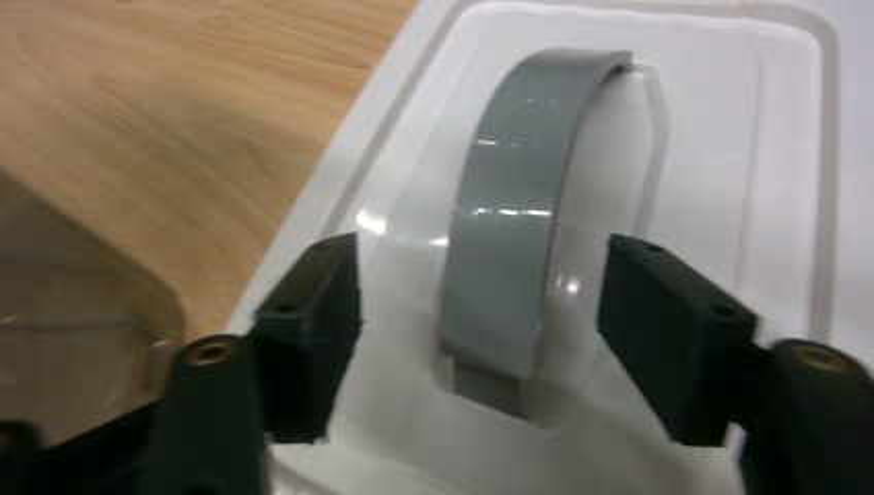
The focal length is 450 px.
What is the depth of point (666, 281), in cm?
7.7
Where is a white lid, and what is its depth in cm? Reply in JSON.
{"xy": [722, 133], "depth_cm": 14.9}
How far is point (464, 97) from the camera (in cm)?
17.8
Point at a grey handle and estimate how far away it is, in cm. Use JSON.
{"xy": [516, 248], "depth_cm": 9.9}
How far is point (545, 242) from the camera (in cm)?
9.7
